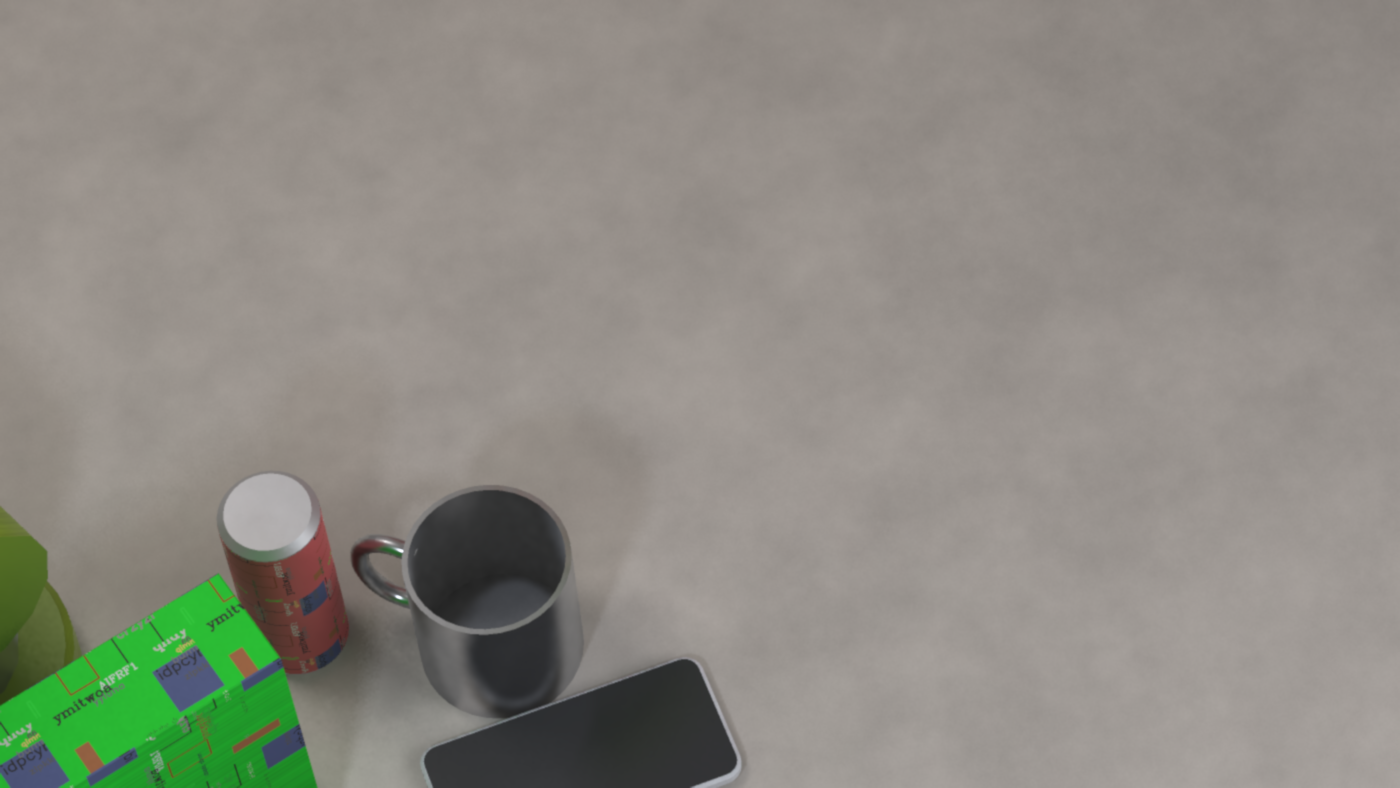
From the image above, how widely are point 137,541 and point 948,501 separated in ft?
1.451

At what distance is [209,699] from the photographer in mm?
1901

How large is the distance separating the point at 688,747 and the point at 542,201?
1.186 ft

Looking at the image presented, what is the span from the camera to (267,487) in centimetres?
204.5

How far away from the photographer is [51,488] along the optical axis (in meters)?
2.206

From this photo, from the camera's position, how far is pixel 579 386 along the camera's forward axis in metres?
2.225

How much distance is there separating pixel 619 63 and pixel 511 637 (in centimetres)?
43.3

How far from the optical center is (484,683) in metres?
2.087

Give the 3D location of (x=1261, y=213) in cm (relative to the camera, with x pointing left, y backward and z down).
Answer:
(-31.7, -226.6, -10.2)

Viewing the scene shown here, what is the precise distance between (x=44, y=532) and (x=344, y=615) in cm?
18.5

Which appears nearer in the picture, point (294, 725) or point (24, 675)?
point (294, 725)

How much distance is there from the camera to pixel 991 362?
222.2 cm

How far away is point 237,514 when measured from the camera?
80.22 inches

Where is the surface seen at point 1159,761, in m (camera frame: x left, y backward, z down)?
(-0.240, -2.093, 0.192)

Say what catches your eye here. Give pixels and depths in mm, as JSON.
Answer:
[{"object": "can", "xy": [284, 568], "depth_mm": 2037}, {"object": "mug", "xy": [486, 585], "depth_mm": 2159}]

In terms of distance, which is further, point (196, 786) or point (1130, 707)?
point (1130, 707)

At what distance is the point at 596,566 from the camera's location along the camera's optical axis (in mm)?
2166
